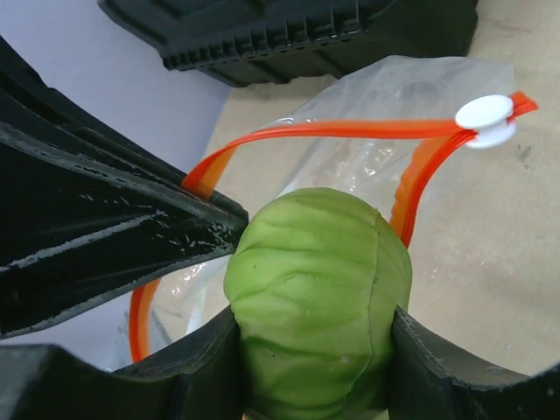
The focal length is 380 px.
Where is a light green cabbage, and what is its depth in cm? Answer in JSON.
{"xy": [317, 284], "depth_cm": 10.7}
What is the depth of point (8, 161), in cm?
9.6
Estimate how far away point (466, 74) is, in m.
0.314
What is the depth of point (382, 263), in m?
0.120
